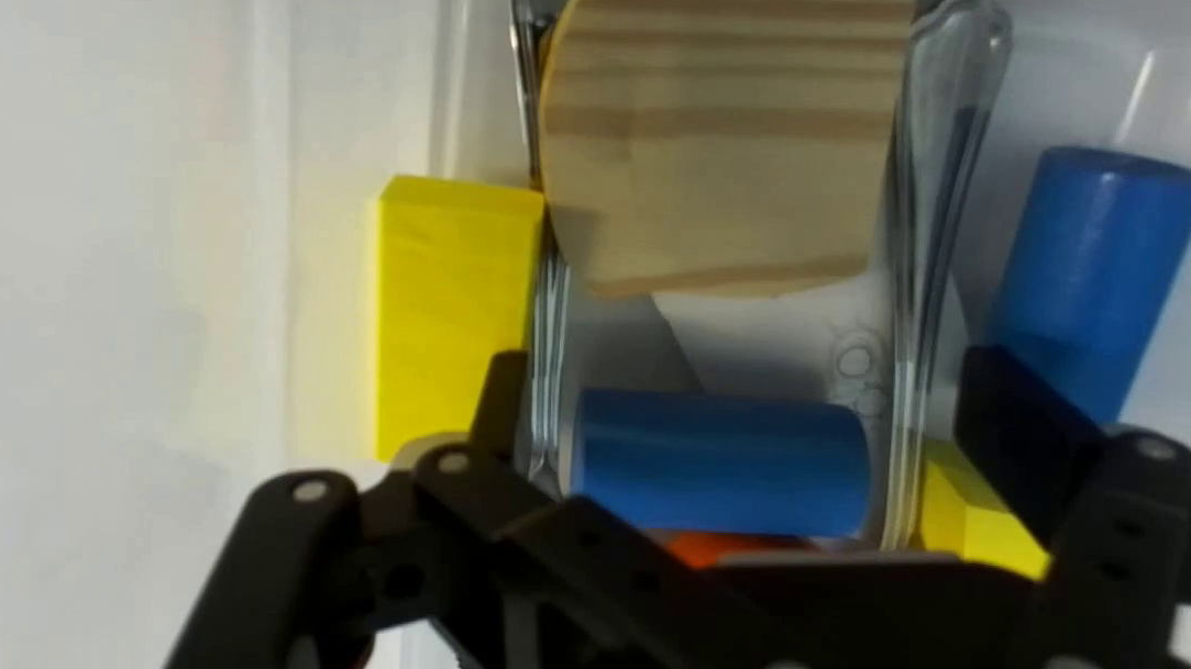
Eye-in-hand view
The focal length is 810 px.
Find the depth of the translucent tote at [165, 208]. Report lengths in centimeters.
16.8 centimeters
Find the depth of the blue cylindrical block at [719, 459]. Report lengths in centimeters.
16.6 centimeters
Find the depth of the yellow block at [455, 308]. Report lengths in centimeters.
15.5 centimeters
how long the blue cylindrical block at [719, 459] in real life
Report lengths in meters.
0.061 meters
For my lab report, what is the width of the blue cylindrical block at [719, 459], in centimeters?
2.9 centimeters
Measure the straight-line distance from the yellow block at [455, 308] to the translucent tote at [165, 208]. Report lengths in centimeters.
6.7 centimeters
